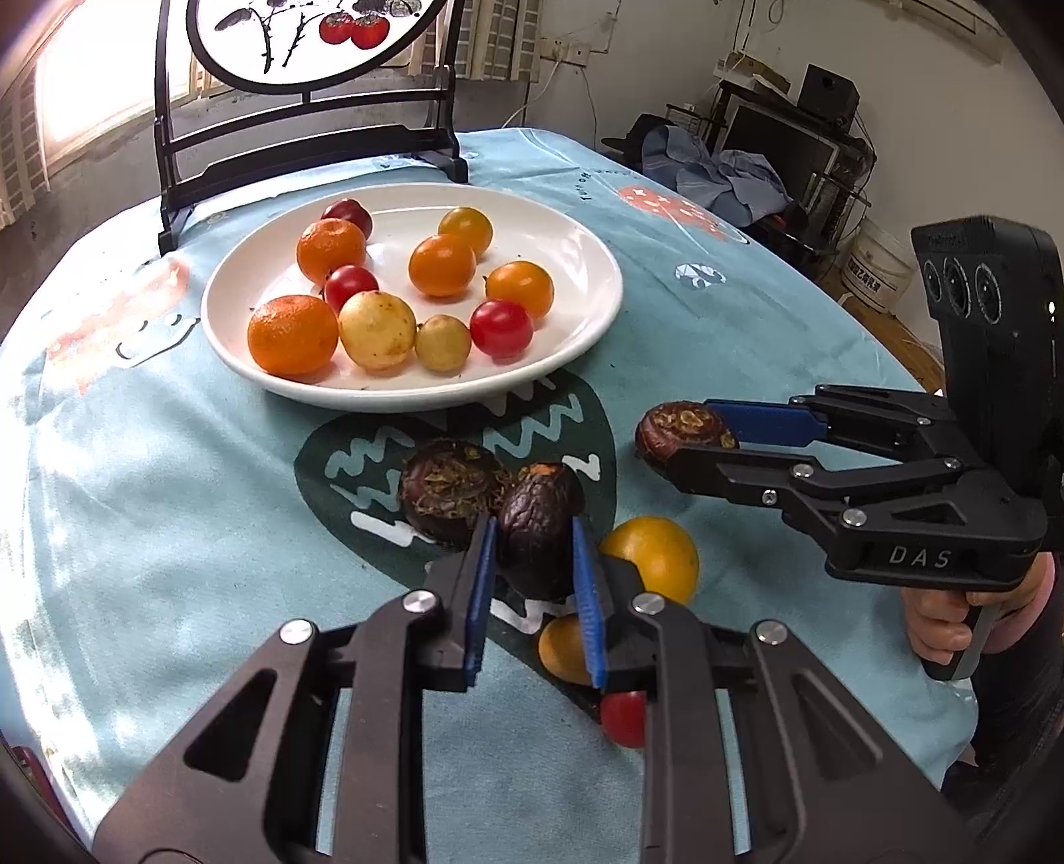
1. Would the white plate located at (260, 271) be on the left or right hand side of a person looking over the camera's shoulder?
Left
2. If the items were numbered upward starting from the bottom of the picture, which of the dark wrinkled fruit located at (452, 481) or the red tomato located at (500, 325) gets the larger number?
The red tomato
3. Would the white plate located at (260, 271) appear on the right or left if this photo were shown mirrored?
Right
